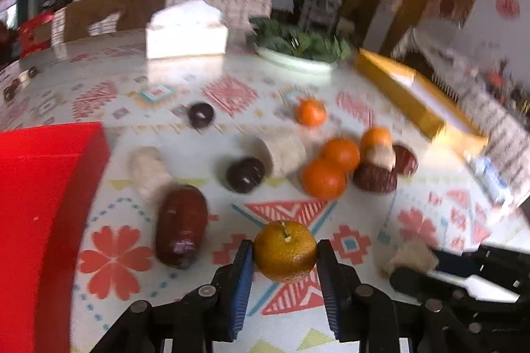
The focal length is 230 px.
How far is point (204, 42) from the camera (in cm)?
31.6
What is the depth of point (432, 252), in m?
0.141
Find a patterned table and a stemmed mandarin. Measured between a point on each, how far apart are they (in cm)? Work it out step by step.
Patterned table: pixel (306, 343), depth ~ 11.0 cm
Stemmed mandarin: pixel (285, 250), depth ~ 11.5 cm
Difference in the image plane ~ 5.8 cm
Depth difference = 11.5 - 11.0 = 0.5 cm
Total distance = sqrt(difference in the image plane**2 + depth difference**2) = sqrt(5.8**2 + 0.5**2) = 5.8 cm
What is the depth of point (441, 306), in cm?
6.1
